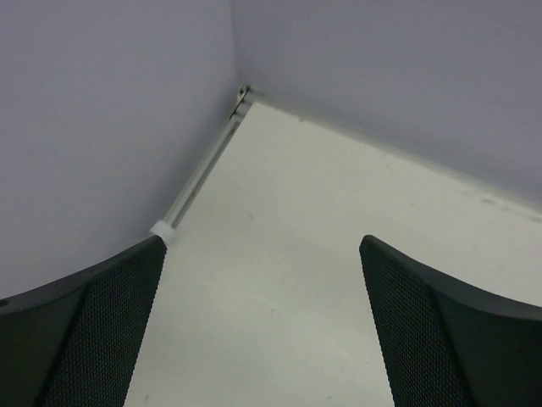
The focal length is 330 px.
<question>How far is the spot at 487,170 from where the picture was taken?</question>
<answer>52.5 cm</answer>
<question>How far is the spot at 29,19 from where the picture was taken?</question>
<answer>23.0 cm</answer>
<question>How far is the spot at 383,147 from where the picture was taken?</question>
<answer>55.6 cm</answer>
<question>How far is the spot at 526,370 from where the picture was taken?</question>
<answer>5.0 cm</answer>
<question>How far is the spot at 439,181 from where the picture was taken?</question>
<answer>52.9 cm</answer>
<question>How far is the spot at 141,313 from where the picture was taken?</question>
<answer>13.1 cm</answer>
